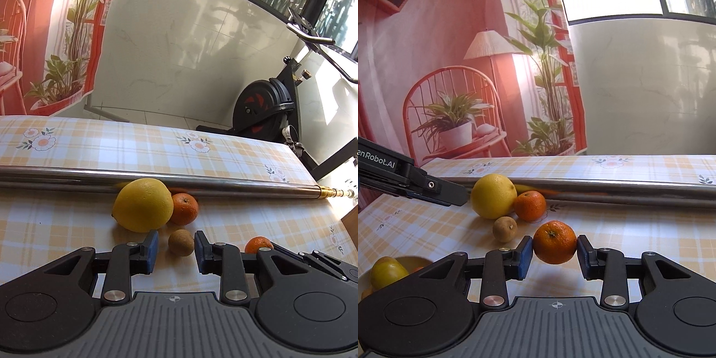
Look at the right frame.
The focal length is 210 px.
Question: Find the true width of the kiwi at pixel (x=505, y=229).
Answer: About 2.7cm across.

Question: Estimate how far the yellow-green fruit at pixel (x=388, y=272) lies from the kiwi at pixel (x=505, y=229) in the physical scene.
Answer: Just about 13.4cm.

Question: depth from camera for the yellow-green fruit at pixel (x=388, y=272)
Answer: About 13.6cm from the camera.

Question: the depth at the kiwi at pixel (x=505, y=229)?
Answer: 20.7cm from the camera.

